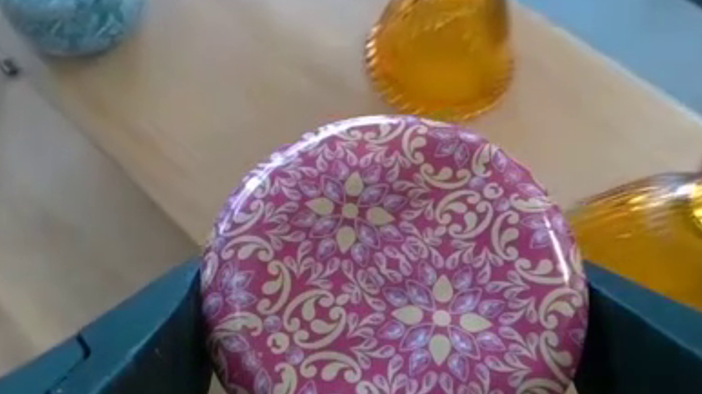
The camera's distance to the spot at [528, 166] comes out to 0.253 metres.
The spot at [20, 137] lies at roughly 0.297 metres from the camera.
The extra depth of the spot at [455, 60] over the spot at [486, 220] is 0.151 metres.
The spot at [153, 275] has a depth from the camera of 0.268 metres.
From the spot at [20, 137] to the spot at [230, 95] it is 0.122 metres.
A straight line from the spot at [455, 60] to the spot at [153, 275] would be 0.164 metres long.
